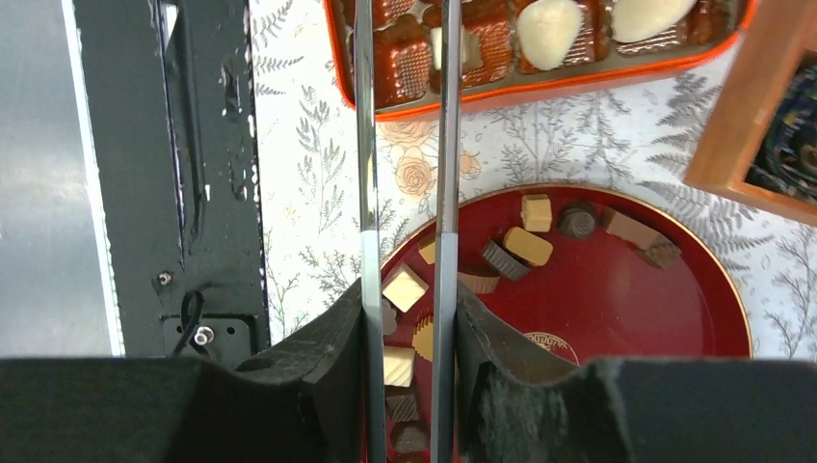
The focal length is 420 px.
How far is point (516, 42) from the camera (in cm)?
22.2
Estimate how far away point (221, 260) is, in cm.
31.8
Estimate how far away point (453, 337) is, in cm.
11.5
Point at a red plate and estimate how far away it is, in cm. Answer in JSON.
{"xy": [593, 304], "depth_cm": 31.5}
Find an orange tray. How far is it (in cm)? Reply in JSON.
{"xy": [605, 65], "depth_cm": 20.5}
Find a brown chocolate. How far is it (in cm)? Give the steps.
Location: (401, 399)
Opposite edges: (398, 387), (404, 422)
Apparent span = √((404 − 398)² + (422 − 387)²) = 36 px
Physical span ≈ 2.7 cm
Distance = focal length × physical span ÷ apparent span = 420 × 2.7 ÷ 36 = 31.5 cm
